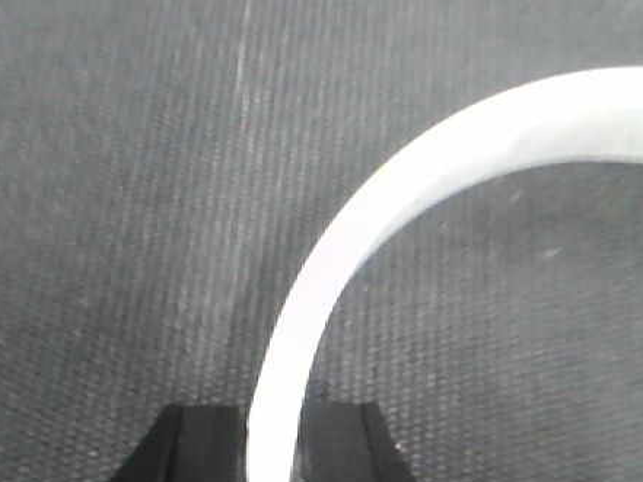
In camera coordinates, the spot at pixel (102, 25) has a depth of 6 in.
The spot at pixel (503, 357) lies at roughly 6 in from the camera.
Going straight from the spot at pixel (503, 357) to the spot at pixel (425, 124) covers 2 in.
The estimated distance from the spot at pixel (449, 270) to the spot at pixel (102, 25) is 4 in.
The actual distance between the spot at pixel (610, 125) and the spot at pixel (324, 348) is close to 3 in.
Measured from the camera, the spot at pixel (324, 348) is 6 in away.
